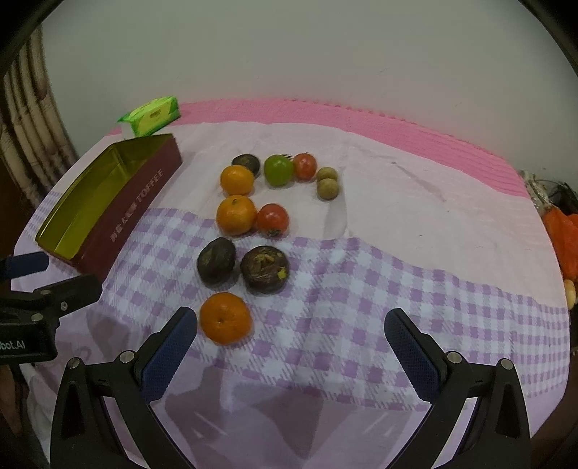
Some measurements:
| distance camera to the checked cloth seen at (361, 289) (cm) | 17 |
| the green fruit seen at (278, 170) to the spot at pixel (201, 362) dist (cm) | 21 |
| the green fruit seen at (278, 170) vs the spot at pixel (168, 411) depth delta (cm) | 12 |
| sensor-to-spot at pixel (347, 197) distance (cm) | 24 |
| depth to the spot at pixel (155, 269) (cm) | 19 |
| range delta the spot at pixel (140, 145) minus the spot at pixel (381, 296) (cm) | 11 |
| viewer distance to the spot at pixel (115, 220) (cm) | 19 |
